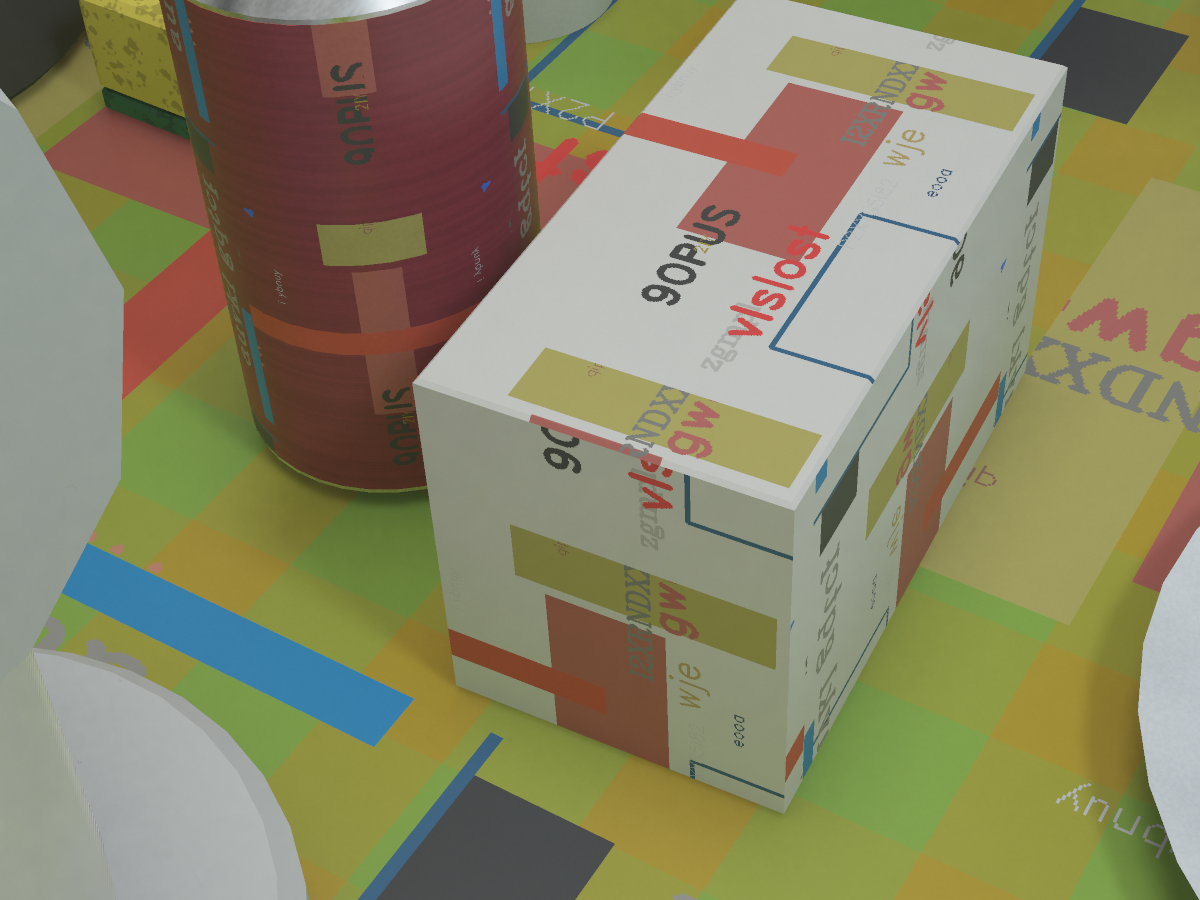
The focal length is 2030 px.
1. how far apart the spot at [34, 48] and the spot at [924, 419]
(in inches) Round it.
11 in.
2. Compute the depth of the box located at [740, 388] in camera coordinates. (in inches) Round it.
13 in.
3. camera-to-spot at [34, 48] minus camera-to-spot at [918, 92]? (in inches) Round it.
6 in.
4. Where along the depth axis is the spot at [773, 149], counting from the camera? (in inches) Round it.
15 in.
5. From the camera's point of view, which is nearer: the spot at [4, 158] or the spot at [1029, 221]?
The spot at [4, 158].
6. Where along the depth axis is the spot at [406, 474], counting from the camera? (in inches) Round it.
16 in.
